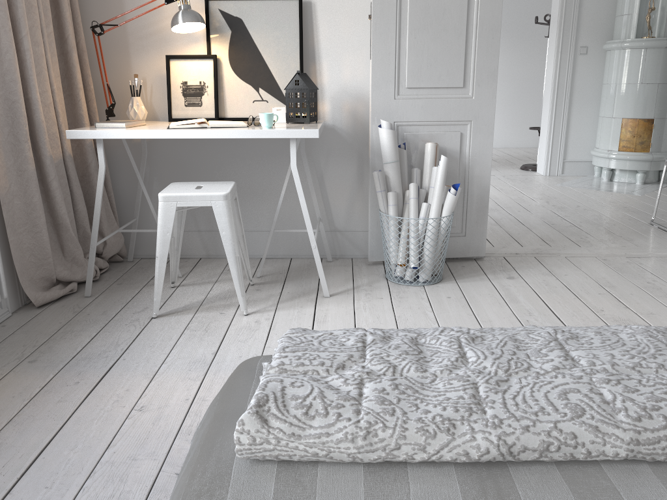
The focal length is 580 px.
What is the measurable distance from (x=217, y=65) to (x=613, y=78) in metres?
4.22

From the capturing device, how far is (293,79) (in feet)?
9.03

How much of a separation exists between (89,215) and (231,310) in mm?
1030

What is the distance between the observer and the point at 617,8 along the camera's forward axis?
5.53 metres

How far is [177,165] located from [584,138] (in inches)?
181

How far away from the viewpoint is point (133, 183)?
3.23 metres

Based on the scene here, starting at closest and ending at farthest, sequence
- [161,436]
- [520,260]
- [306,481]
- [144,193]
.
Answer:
1. [306,481]
2. [161,436]
3. [144,193]
4. [520,260]

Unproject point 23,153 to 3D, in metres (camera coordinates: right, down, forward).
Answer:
(-1.31, -0.40, 2.44)

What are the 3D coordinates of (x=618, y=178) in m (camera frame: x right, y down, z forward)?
(2.83, -0.70, 5.74)

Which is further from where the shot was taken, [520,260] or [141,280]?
[520,260]

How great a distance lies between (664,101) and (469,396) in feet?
18.8

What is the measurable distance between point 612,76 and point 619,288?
3.56m

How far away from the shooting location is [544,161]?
617 centimetres

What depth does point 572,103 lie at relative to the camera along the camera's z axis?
5985 mm

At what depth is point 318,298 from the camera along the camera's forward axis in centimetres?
269

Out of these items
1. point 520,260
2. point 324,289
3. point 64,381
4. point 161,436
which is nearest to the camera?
point 161,436

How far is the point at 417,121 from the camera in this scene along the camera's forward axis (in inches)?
118

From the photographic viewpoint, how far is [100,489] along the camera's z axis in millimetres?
1430

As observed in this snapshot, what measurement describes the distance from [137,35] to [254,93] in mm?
684

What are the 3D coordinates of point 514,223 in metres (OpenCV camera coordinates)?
(1.29, -0.17, 4.11)

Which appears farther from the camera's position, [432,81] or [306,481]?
[432,81]

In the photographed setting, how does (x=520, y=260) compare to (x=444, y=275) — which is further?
(x=520, y=260)

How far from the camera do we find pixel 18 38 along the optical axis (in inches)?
93.9
